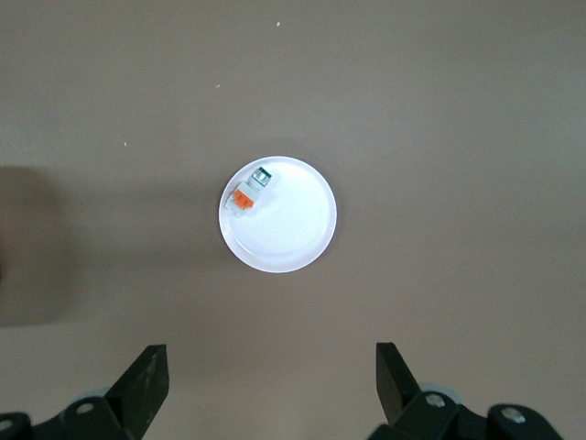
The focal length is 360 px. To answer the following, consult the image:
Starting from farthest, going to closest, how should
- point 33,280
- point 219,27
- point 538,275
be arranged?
point 538,275, point 33,280, point 219,27

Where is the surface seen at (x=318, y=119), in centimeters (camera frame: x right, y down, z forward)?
(3.6, -15.9, 55.3)

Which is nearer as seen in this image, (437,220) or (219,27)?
(219,27)

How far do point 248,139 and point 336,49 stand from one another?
19.1cm

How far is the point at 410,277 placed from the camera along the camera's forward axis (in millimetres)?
604

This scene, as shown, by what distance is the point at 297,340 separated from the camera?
2.002ft

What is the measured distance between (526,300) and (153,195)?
0.664 m

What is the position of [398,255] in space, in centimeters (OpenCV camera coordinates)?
(17.5, 5.7, 59.6)

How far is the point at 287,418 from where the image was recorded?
24.95 inches

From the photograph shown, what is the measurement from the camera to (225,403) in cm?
62.2

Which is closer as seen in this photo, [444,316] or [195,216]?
[195,216]

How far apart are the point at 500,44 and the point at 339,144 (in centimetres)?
29.6

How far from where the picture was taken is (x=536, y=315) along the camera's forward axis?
24.79 inches

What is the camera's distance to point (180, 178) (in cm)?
55.5

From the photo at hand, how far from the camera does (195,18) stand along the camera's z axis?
51.8cm

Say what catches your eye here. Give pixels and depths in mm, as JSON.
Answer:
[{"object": "pink plate", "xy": [294, 243], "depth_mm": 579}]

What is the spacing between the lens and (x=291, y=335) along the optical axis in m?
0.608

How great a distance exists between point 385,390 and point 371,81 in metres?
0.507
